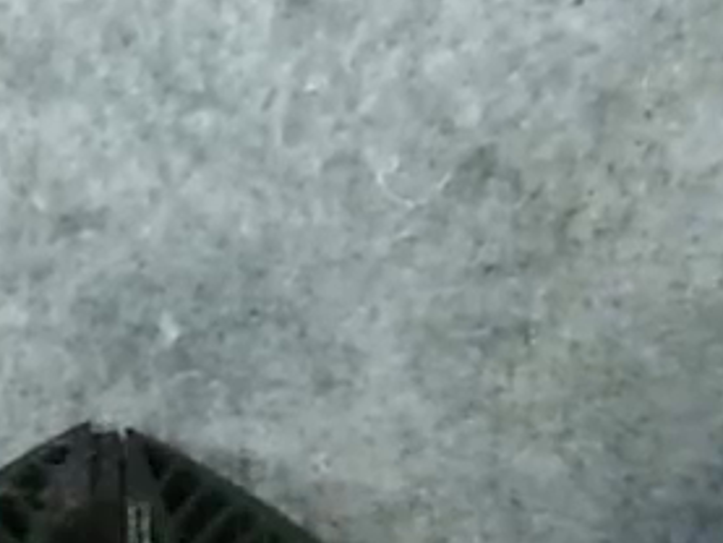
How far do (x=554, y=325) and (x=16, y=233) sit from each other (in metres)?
0.06

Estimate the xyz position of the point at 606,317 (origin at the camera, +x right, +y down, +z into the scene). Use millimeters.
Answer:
(28, 5, 141)

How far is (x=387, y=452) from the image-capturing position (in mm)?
138

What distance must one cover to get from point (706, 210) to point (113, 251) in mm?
67

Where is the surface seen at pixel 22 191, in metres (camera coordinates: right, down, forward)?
(-0.035, -0.008, 0.119)

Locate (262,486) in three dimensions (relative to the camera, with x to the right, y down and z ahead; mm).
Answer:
(-11, 25, 134)

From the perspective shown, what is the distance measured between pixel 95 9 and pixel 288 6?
2.0 cm

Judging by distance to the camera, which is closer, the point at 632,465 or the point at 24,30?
the point at 24,30

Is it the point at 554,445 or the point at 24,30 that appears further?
the point at 554,445

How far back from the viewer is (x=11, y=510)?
0.11 m

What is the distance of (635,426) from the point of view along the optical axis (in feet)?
0.48

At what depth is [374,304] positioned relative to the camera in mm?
133

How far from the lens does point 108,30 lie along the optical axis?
0.12m

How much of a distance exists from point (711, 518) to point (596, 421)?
2.1 centimetres

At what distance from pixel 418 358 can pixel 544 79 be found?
3.3 centimetres

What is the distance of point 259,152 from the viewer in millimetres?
125

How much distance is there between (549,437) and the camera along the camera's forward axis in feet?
0.47

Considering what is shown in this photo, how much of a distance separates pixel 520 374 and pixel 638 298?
0.02 m

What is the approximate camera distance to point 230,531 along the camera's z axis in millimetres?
113

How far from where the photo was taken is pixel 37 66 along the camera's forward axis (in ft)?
0.38
